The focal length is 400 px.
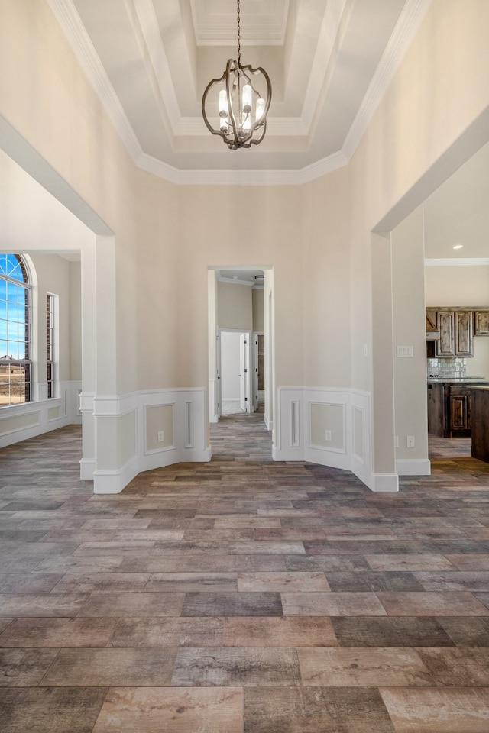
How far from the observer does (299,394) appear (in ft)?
16.3

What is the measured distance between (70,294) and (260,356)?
523 centimetres

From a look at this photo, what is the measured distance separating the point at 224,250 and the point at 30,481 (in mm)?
3426

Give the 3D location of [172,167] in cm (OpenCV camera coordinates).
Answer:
(-85, -235, 475)

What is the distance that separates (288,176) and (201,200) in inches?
43.1

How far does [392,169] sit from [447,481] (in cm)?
307

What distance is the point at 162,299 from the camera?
4766 millimetres

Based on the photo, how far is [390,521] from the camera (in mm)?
3109

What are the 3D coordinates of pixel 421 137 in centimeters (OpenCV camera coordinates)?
(114, -148, 260)

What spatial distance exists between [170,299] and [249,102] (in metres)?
2.51

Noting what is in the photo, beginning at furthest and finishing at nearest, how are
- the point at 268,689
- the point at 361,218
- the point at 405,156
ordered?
the point at 361,218
the point at 405,156
the point at 268,689

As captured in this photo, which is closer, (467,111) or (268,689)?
(268,689)

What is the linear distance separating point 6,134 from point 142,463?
11.1 ft

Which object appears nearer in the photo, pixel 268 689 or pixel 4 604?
pixel 268 689

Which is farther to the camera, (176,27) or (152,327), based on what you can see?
(152,327)

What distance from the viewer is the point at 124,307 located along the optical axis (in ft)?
13.5

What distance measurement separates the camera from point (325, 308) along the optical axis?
476 centimetres

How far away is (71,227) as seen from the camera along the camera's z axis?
4391 mm

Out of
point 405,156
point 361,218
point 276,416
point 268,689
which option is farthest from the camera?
point 276,416

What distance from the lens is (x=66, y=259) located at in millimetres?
8602

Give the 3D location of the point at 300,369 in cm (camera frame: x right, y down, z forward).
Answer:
(69, 3, 497)

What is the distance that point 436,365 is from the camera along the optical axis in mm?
7676

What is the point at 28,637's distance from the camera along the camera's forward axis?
6.05 feet
